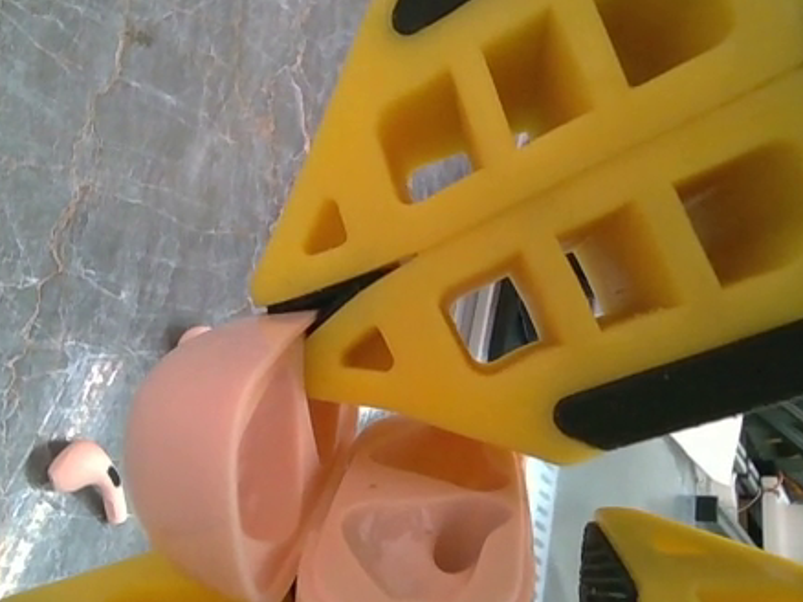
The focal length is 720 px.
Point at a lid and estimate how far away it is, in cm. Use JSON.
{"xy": [230, 456], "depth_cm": 5.7}
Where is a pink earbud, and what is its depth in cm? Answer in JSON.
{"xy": [83, 465], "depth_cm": 21.7}
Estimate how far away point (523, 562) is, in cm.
6.3
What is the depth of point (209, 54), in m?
0.29
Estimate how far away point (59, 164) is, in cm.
23.3
